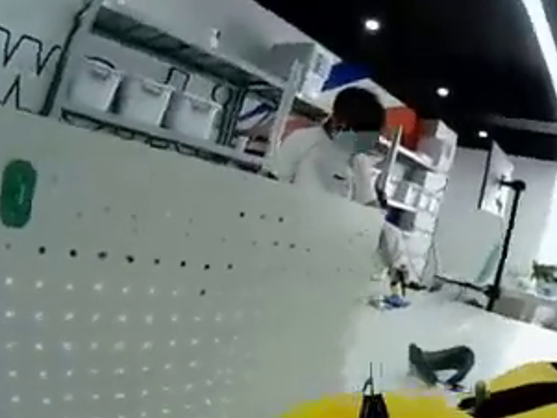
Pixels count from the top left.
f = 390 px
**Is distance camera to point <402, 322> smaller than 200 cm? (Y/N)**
Y

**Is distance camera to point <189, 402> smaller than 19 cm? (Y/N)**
N

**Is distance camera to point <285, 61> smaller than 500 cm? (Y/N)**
Y

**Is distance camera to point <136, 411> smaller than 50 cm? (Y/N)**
Y

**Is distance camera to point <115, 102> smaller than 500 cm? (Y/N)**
Y

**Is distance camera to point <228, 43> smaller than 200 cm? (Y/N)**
N

